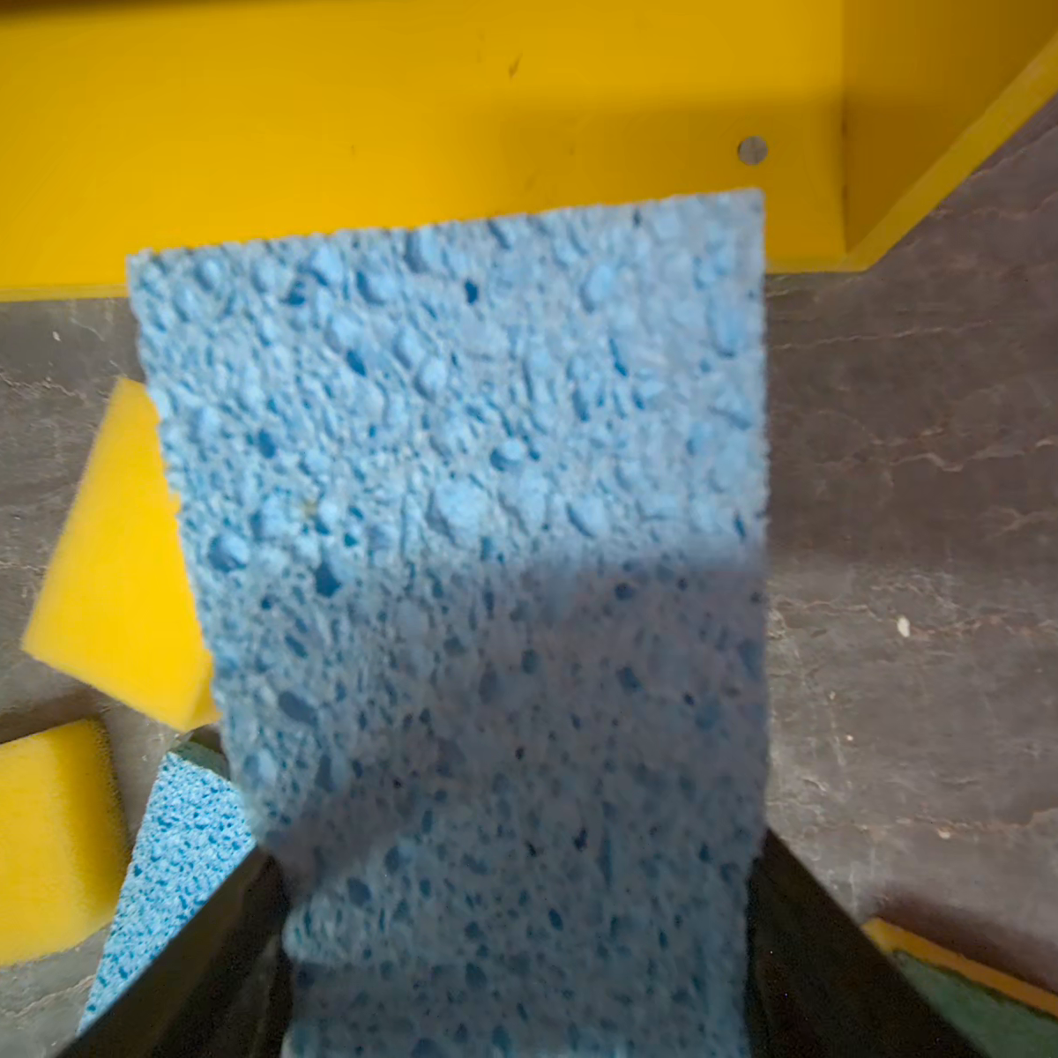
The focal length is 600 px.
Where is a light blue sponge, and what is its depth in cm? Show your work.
Position in the image: (463, 413)
Edges: (206, 637), (764, 623)
Size in pixels = √((764 - 206)² + (637 - 623)²) = 558 px
Actual size ≈ 7.4 cm
Distance from the camera = focal length · actual size / size in pixels = 600 · 7.4 / 558 = 8.0 cm
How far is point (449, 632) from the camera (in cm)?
7.9
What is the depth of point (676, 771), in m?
0.08
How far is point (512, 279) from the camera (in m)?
0.07
